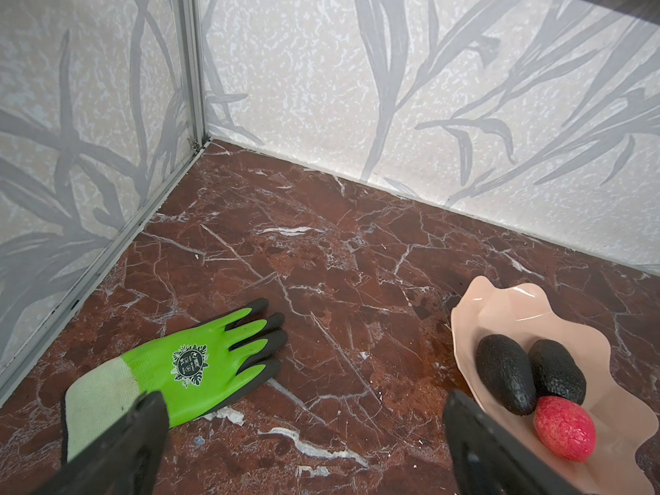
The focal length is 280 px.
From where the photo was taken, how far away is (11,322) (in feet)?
0.999

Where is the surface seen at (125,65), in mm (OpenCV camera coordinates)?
(-300, -250, 385)

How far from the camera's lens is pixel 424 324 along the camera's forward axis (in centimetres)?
45.2

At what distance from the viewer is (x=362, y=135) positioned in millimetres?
602

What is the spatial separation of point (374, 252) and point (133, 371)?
391 mm

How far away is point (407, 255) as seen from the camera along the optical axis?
534mm

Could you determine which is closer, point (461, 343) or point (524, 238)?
point (461, 343)

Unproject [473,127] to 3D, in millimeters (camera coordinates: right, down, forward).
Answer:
(274, -216, 569)

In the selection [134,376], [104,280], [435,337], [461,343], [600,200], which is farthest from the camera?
[600,200]

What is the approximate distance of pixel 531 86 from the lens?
0.513 meters

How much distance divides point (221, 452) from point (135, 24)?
54.0 cm

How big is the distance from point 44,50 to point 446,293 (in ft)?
2.024

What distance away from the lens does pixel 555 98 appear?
1.715ft

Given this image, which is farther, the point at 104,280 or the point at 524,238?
the point at 524,238

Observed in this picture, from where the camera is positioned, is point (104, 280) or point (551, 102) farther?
point (551, 102)

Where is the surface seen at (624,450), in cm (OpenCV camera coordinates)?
(34.2, 22.2, 36.2)

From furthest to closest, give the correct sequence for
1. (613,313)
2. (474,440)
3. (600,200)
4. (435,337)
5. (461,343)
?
(600,200) → (613,313) → (435,337) → (461,343) → (474,440)

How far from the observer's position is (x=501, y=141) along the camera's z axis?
58.2cm

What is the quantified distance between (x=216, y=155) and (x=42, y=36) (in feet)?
1.003

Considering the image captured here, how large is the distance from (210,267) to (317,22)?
42.3 cm

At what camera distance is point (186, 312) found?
36.1 cm

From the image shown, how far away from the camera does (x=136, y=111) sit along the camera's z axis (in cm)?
43.0

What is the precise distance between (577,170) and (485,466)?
2.350ft
